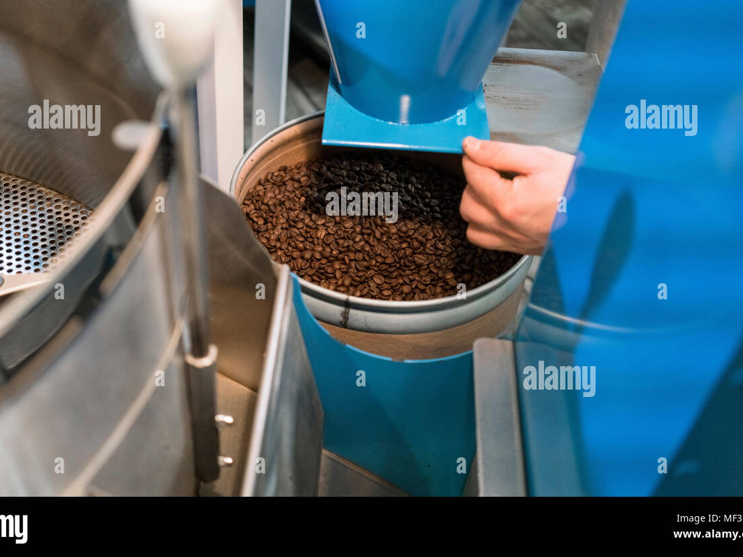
> Quick one: depth of the white plastic knob? Use a full sentence.
The camera depth at the white plastic knob is 510 mm.
